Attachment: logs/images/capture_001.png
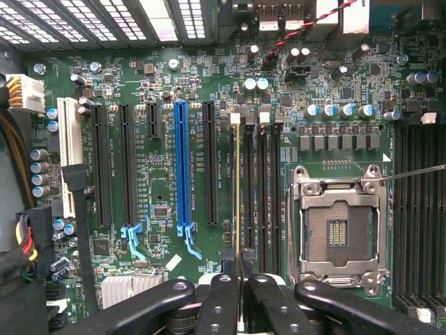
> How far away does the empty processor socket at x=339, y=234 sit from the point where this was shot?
Roughly 21.1 cm.
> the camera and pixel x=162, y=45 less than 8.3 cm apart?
No.
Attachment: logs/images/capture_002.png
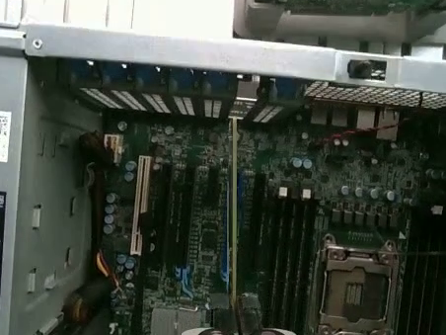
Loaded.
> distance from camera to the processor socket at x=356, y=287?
Roughly 34.6 cm.
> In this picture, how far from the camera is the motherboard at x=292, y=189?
Roughly 33.3 cm.
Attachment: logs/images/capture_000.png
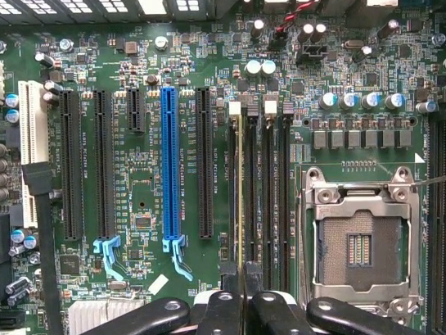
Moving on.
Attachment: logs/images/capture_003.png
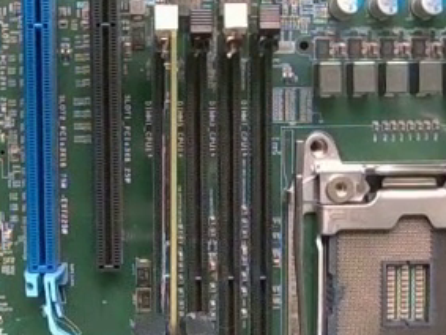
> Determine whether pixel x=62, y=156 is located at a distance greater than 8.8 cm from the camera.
Yes.
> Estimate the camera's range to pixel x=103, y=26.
Roughly 18.7 cm.
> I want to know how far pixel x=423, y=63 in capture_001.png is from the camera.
Roughly 20.5 cm.
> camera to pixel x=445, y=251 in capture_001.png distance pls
Roughly 21.2 cm.
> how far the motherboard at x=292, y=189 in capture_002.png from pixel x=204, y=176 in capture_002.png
Roughly 7.7 cm.
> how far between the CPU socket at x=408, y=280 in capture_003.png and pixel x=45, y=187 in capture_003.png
Roughly 12.0 cm.
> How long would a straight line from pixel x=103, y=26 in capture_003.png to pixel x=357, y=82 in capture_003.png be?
Roughly 8.1 cm.
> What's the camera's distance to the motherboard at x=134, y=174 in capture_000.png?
Roughly 20.1 cm.
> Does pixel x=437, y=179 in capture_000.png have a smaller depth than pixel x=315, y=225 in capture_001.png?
Yes.
